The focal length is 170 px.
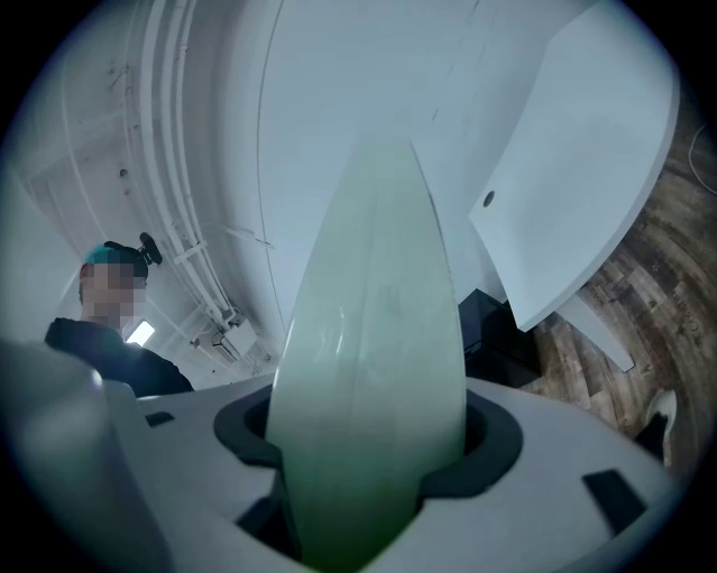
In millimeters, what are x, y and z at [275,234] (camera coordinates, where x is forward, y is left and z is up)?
(1382, 735, 457)

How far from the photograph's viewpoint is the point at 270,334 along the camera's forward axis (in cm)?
340.5

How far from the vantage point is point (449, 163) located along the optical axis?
25.74 inches

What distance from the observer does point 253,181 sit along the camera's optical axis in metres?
1.07

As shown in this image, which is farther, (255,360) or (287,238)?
(255,360)

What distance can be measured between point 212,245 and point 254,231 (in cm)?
94.7

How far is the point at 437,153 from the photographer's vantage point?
0.65 m

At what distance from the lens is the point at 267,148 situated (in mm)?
864

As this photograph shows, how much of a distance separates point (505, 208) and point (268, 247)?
1745 millimetres

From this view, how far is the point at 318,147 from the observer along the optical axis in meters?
0.80

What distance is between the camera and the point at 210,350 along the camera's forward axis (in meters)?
2.24

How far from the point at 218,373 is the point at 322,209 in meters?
4.20

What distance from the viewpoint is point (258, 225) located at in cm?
137.9

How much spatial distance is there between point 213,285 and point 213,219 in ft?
2.56

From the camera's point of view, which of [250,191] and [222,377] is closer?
[250,191]

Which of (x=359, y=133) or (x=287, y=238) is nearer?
(x=359, y=133)

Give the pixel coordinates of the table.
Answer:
(588, 167)

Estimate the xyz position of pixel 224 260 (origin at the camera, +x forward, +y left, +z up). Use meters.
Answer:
(2.043, 1.902, 0.367)
